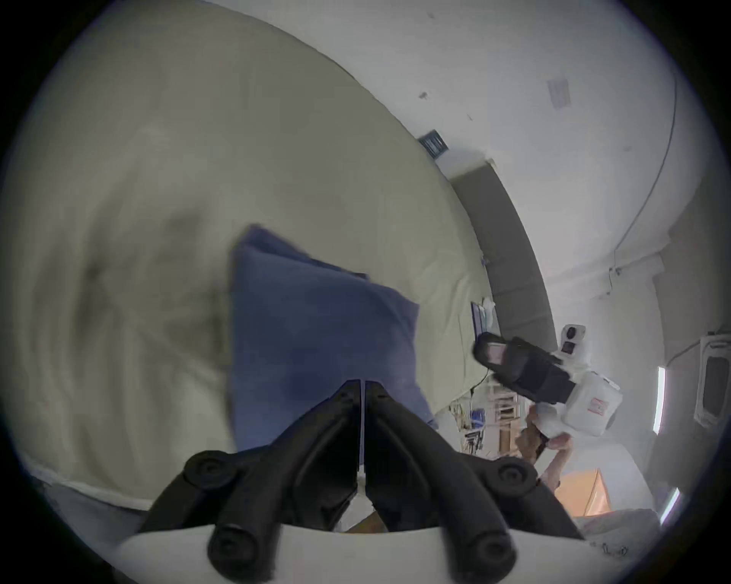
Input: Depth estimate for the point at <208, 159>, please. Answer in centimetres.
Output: 14.3 cm
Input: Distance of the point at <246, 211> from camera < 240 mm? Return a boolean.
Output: True
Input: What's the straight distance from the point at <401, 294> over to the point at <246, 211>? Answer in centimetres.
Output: 25.3 cm
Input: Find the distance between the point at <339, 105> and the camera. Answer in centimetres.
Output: 37.9 cm
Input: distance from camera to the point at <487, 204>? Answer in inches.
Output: 40.6 in
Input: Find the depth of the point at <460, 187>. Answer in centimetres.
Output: 115.0 cm
